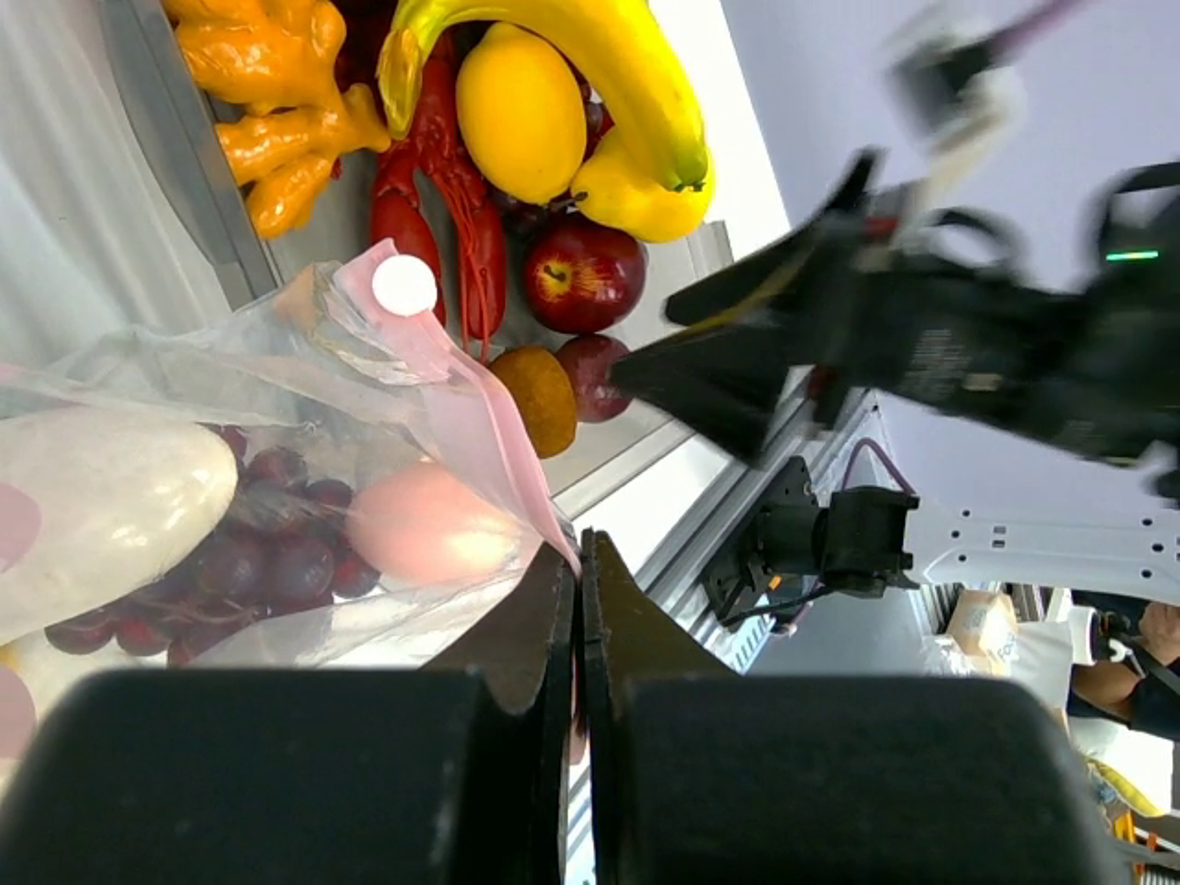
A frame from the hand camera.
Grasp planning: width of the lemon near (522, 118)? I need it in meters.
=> 0.076 meters
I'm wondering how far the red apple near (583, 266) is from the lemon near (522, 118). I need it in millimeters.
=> 92 millimeters
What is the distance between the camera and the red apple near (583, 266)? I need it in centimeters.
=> 43.0 centimeters
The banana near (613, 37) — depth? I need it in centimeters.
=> 33.6 centimeters
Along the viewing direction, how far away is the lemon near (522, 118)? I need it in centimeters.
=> 36.8 centimeters
